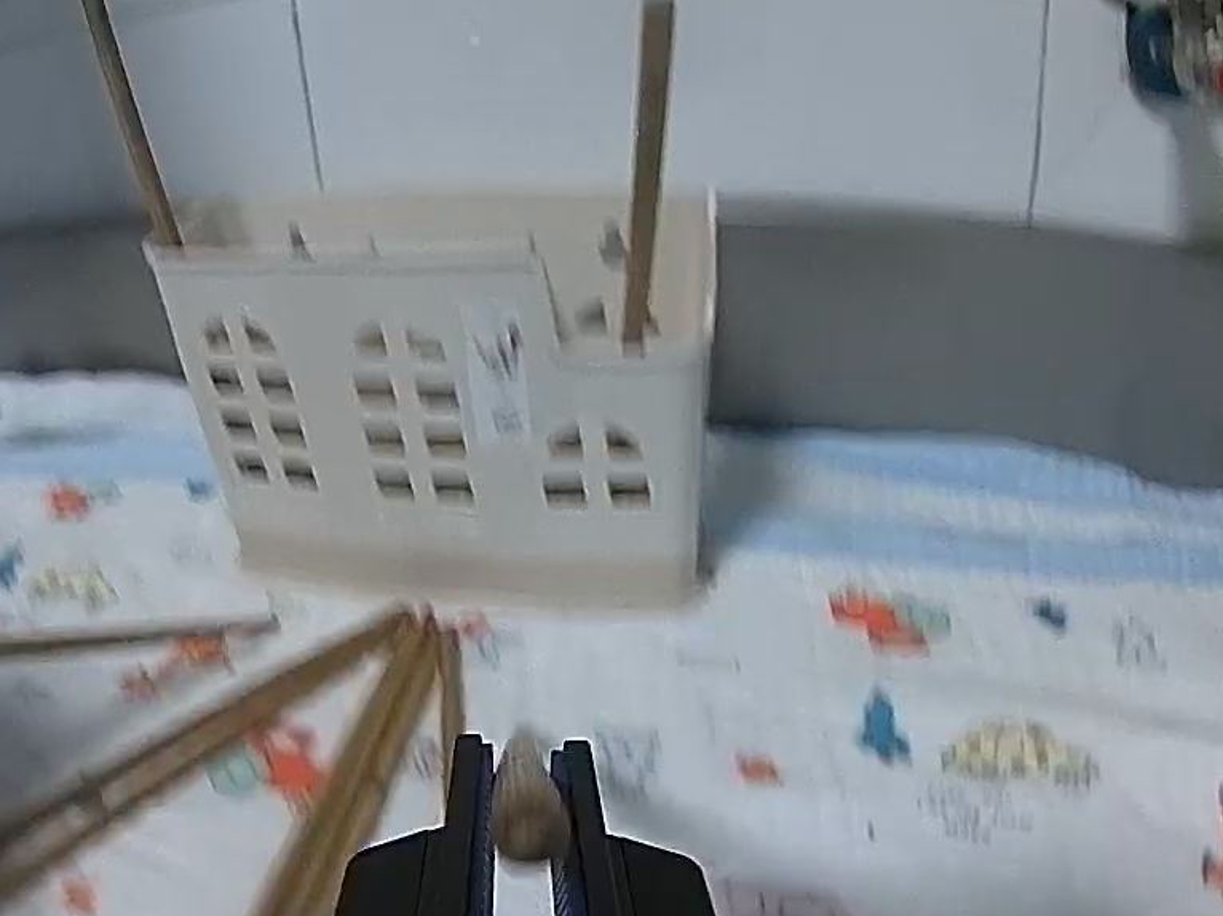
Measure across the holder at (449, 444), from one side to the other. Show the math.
True size ≈ 15.2 cm
Edges: (431, 195), (431, 597)
Apparent size = 597 - 195 = 402 px
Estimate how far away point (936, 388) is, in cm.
40.9
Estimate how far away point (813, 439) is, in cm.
42.9
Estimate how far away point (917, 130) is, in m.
0.37
